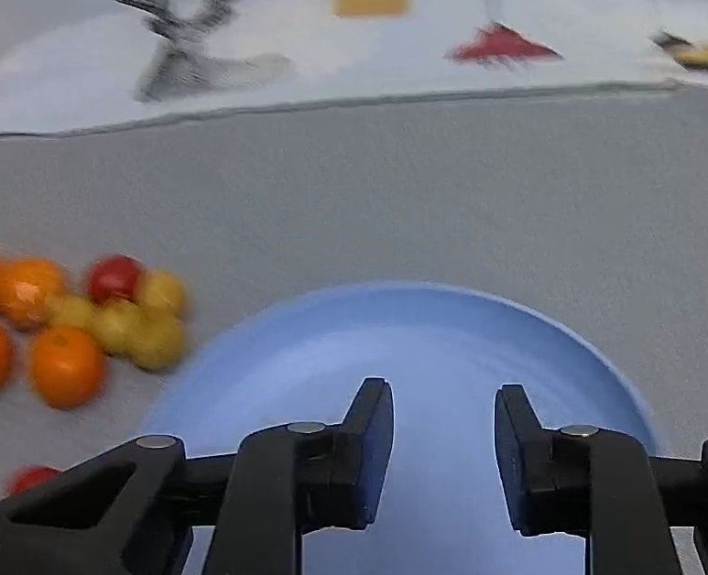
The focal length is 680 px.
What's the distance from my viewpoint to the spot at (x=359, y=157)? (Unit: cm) It's roughly 40.3 cm from the lens.
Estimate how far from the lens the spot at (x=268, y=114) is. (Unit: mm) It's 445 mm away.
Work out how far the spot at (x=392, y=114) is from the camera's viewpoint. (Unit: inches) I'd say 16.9 in.
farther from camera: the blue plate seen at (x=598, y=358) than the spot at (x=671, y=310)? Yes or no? no
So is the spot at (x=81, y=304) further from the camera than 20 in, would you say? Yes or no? no
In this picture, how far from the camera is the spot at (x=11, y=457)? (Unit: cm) 28.2 cm, roughly.
